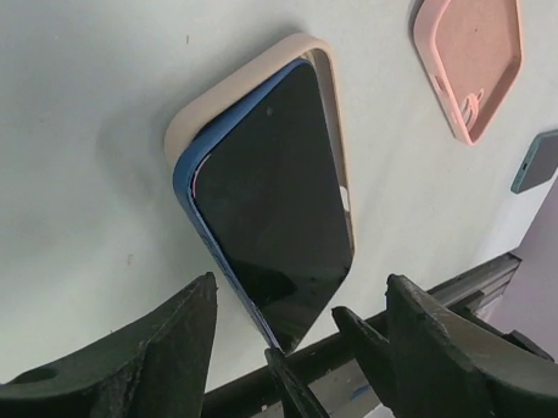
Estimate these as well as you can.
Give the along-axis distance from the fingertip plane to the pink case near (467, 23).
17.4 cm
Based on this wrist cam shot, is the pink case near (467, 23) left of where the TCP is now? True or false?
false
